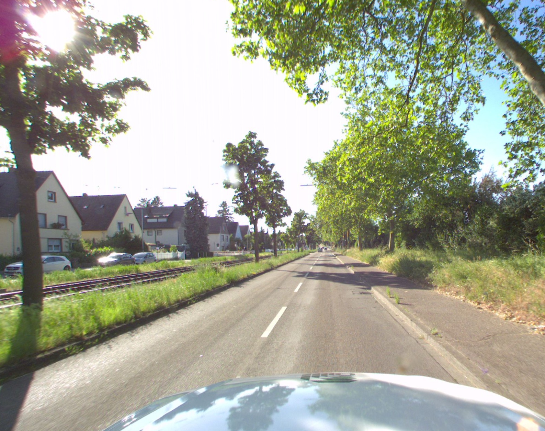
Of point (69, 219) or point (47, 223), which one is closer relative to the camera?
point (47, 223)

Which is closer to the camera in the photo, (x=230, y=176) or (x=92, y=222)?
(x=230, y=176)

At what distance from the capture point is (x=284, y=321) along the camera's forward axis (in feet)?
22.2

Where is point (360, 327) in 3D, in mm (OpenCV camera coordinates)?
(1660, 2066, 5917)

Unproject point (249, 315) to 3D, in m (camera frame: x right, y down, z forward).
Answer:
(-0.49, 2.28, 7.65)

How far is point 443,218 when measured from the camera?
2528 cm

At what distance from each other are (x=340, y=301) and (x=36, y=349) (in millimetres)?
6469

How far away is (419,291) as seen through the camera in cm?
924

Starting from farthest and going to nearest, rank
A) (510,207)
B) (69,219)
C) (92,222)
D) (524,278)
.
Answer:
(92,222)
(69,219)
(510,207)
(524,278)

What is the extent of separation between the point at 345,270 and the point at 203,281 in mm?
11221

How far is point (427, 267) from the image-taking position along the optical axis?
11.9 m

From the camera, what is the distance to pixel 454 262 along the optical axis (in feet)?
34.8

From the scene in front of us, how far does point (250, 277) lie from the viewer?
17.1 meters

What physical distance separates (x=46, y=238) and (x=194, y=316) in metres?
37.9

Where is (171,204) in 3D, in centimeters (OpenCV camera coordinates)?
(-2118, -209, 7759)

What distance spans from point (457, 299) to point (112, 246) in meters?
46.8

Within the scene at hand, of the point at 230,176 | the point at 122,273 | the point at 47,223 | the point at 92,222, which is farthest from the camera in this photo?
the point at 92,222

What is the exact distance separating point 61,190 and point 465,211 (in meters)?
43.4

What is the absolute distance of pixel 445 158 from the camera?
8.58 meters

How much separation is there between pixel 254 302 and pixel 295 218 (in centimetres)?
5838

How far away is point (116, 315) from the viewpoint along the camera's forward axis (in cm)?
695

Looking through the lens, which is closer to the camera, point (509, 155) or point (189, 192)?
point (509, 155)

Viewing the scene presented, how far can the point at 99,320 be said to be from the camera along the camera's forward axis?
6.55 metres
